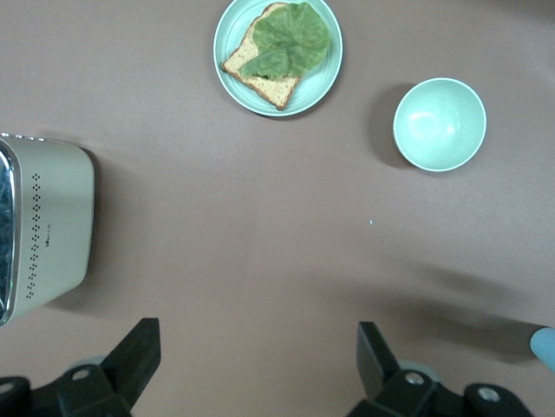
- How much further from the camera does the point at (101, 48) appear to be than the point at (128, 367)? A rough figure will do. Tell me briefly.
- Close to 17 in.
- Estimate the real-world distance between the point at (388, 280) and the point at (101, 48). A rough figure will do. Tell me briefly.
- approx 24 in
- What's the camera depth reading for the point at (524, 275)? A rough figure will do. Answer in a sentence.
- It's 22 in away.
